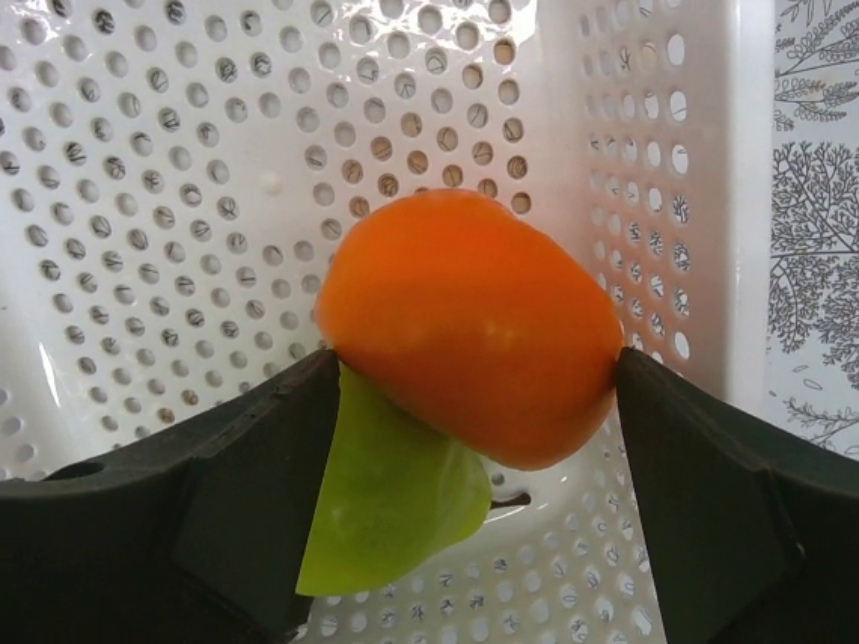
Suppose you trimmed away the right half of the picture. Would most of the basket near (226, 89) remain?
Yes.
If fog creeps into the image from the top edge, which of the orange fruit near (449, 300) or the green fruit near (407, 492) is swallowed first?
The orange fruit.
